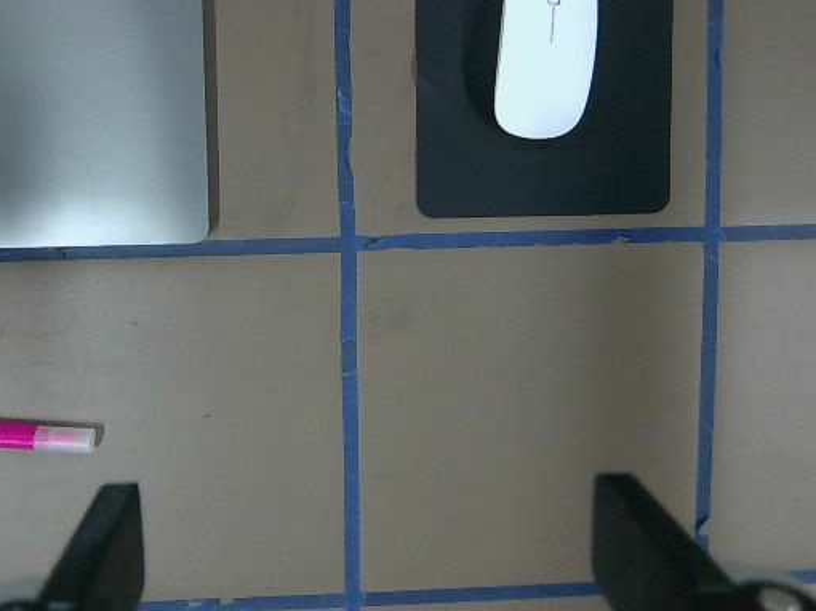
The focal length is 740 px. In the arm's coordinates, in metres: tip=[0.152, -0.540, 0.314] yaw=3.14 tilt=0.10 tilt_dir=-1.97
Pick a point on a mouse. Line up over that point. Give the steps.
Mouse: pixel (548, 45)
Spot straight below the gripper: (309, 306)
Error right in the image ≈ 0.147 m
Error up in the image ≈ 0.157 m
Image right, in the arm's axes = (cos(yaw), sin(yaw)) = (cos(3.14), sin(3.14)) = (-1.000, 0.002)
Image up, in the arm's axes = (-sin(yaw), cos(yaw)) = (-0.002, -1.000)
Move = error right · image right + error up · image up = 0.147 · (-1.000, 0.002) + 0.157 · (-0.002, -1.000) = (-0.147, -0.157) m
New position = tip + move = (0.152, -0.540) + (-0.147, -0.157) = (0.005, -0.697) m
Distance to move = √((-0.147)² + (-0.157)²) = 0.215 m
Lined up already (within 0.02 m)? 0.215 ≥ 0.02, so no
